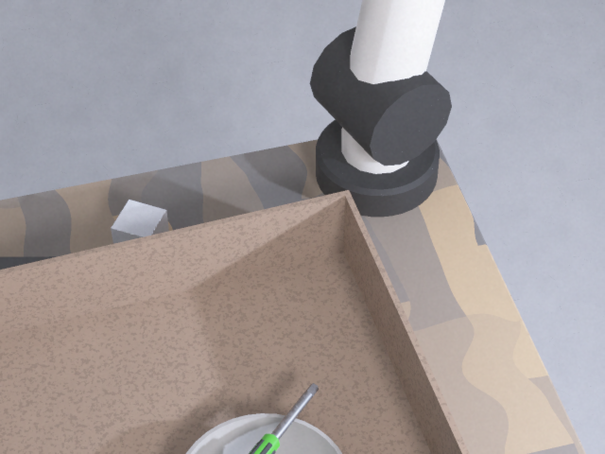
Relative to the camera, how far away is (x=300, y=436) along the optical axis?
41.09 inches

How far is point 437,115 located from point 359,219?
12.3 cm

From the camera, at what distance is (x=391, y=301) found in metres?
1.07

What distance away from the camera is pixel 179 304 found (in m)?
1.16

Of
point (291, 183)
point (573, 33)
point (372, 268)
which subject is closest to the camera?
point (372, 268)

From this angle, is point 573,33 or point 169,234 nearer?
point 169,234

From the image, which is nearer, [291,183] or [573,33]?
[291,183]

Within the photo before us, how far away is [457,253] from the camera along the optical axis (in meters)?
1.20

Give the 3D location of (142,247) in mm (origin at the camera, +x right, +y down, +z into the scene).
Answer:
(-129, 16, 1113)

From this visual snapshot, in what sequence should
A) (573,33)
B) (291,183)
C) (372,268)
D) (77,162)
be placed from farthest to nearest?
1. (573,33)
2. (77,162)
3. (291,183)
4. (372,268)

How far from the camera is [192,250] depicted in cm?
113.4

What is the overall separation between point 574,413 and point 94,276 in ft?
3.47

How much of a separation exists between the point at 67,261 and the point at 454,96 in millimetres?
1439

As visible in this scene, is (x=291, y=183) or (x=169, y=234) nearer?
(x=169, y=234)

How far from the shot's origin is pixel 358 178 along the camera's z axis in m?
1.21

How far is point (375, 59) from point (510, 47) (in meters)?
1.45

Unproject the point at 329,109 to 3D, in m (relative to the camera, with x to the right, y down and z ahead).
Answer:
(0.023, -0.101, 1.192)

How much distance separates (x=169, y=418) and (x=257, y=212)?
18.1 cm

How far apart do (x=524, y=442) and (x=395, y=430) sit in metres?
0.10

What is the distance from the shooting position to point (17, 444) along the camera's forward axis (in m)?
1.07

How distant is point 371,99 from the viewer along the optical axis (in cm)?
114.1

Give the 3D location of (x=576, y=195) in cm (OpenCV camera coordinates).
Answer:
(45.0, -5.2, 227.7)

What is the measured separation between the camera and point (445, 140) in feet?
7.76
